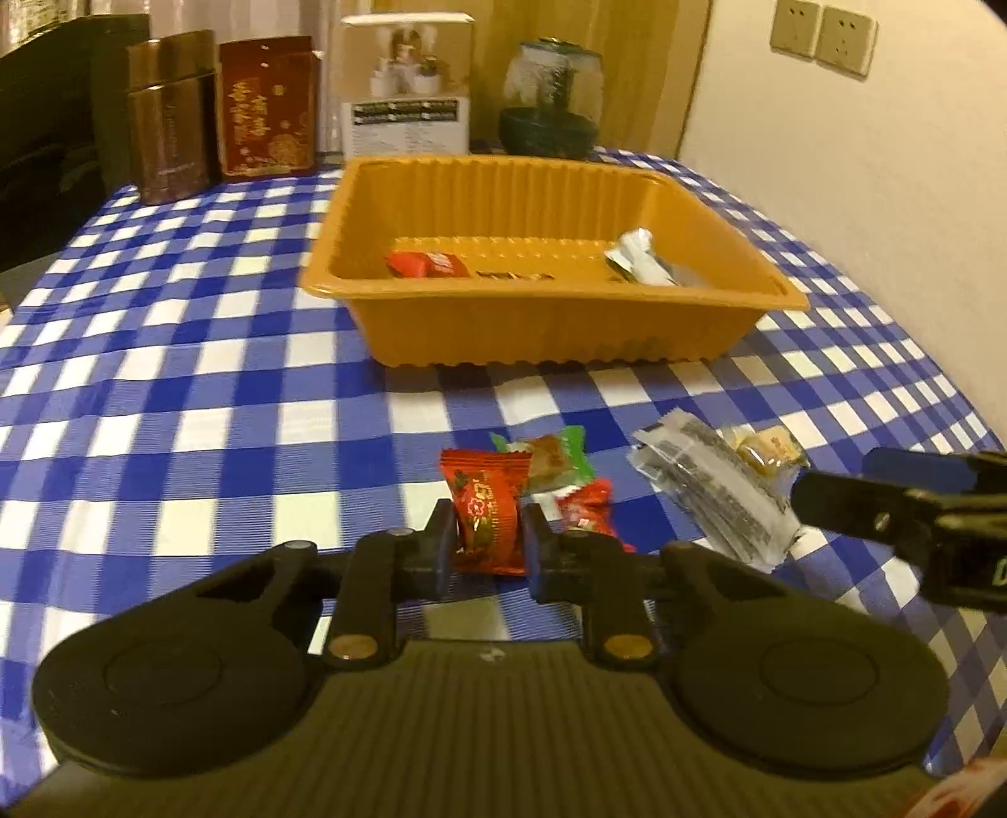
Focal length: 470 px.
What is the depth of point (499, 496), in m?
0.153
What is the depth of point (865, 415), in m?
0.256
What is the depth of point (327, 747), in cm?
4.0
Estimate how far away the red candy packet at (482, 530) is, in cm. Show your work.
True span ≈ 4.1 cm
Opposite edges: (481, 573), (485, 452)
Span in the image = √((485 - 481)² + (573 - 452)²) = 121 px
Depth = focal length · true span / span in the image = 470 · 4.1 / 121 = 15.9 cm
